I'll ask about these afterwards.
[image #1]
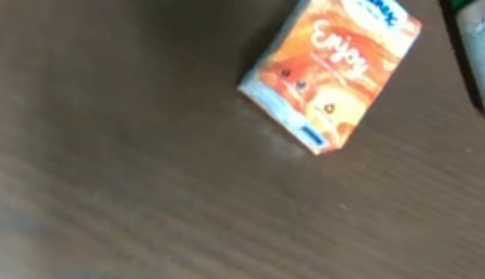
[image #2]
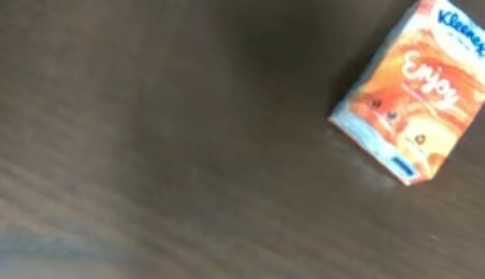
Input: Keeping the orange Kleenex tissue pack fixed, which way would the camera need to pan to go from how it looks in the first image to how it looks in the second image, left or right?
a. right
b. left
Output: b
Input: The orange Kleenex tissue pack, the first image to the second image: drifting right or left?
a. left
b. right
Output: b
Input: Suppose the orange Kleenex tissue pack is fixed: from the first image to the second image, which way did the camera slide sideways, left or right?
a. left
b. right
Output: a
